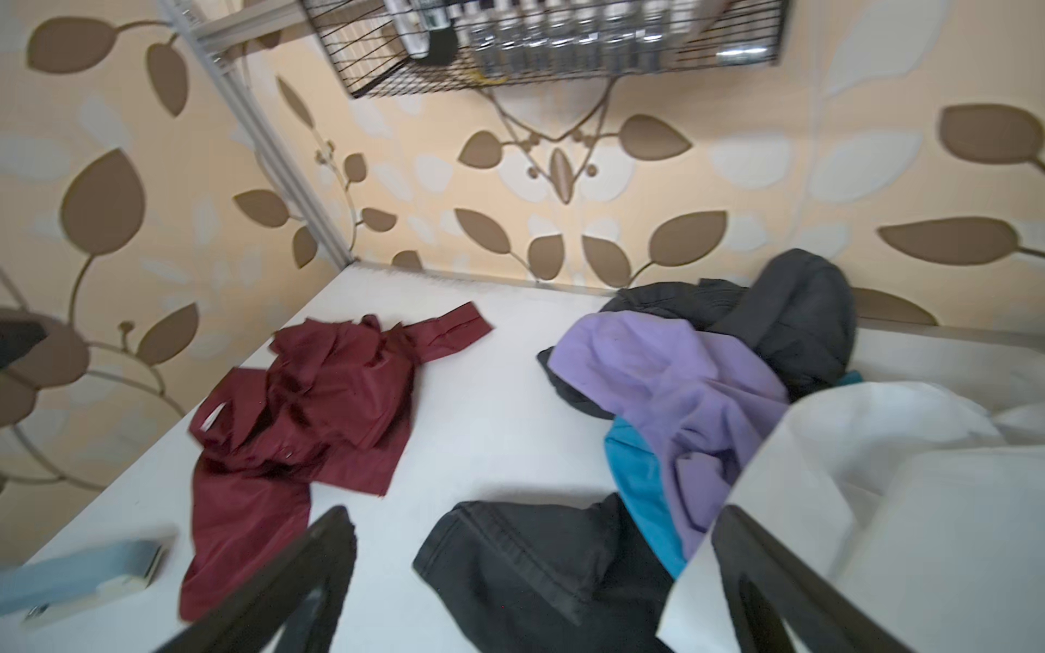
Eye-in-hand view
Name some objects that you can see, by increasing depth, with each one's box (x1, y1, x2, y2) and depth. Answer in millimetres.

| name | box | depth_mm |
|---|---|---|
| white cloth | [657, 382, 1005, 653] | 228 |
| purple cloth | [549, 311, 788, 559] | 281 |
| black cloth | [413, 494, 672, 653] | 323 |
| blue cloth | [604, 417, 686, 578] | 367 |
| black cloth | [537, 249, 857, 419] | 368 |
| dark red cloth | [180, 303, 491, 621] | 483 |
| black wire basket | [300, 0, 790, 98] | 503 |

